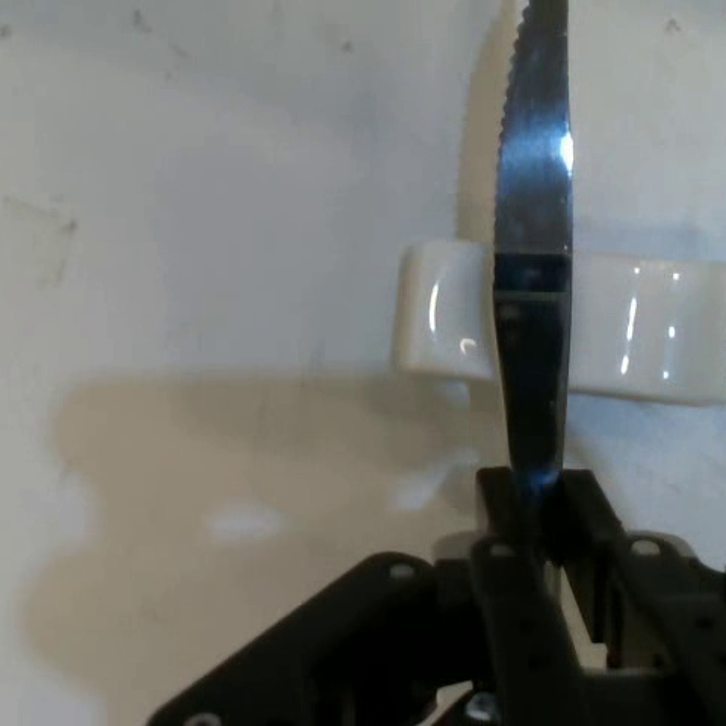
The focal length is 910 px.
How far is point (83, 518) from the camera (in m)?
0.226
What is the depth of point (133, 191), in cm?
22.7
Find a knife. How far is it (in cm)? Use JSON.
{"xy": [531, 226], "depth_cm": 15.9}
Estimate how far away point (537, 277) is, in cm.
16.0
